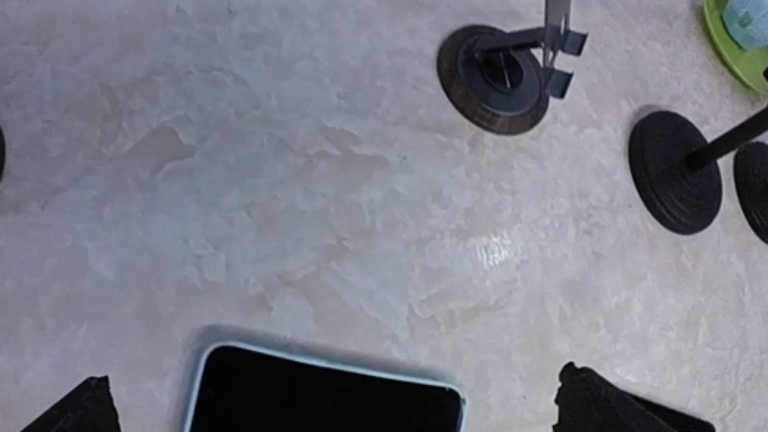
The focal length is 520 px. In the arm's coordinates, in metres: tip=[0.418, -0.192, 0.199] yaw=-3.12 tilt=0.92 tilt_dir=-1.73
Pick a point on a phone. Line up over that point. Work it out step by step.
Phone: pixel (289, 422)
Spot straight below the gripper: (259, 392)
Offset right in the picture ≈ 0.016 m
Offset up in the picture ≈ -0.016 m
Picture right, in the arm's axes = (cos(yaw), sin(yaw)) = (cos(-3.12), sin(-3.12)) = (-1.000, -0.022)
Picture up, in the arm's axes = (-sin(yaw), cos(yaw)) = (0.022, -1.000)
Move = offset right · picture right + offset up · picture up = 0.016 · (-1.000, -0.022) + (-0.016) · (0.022, -1.000) = (-0.016, 0.016) m
Target = tip + move = (0.418, -0.192) + (-0.016, 0.016) = (0.402, -0.176) m
Length of the move = √((-0.016)² + 0.016²) = 0.023 m
Already lined up (within 0.02 m)? 0.023 ≥ 0.02, so no
